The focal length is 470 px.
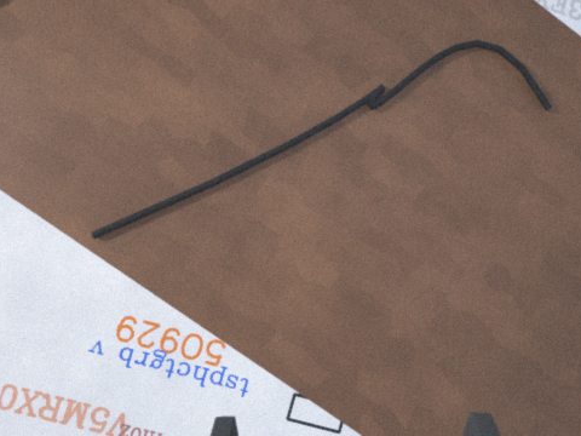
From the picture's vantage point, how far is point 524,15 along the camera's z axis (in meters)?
0.31

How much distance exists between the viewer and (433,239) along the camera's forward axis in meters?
0.30

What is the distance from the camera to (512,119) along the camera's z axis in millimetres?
303

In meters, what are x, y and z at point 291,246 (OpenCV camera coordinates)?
(0.001, 0.018, 0.292)

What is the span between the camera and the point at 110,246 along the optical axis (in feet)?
0.94

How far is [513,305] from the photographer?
0.969ft

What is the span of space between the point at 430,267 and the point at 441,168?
64 mm

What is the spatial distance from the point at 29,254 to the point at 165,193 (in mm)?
85

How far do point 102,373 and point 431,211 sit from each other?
22.3cm

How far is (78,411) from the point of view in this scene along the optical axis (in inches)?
11.12

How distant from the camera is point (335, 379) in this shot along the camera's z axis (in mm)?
289

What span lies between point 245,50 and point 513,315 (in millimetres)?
242

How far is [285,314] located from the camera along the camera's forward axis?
11.40 inches

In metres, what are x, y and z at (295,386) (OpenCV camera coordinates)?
(0.004, 0.103, 0.287)

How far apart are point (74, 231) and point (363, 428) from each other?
0.21m

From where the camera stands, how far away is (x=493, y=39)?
0.30 m

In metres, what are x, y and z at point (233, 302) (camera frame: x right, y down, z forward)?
(-0.035, 0.051, 0.289)

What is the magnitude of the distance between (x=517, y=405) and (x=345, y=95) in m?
0.23
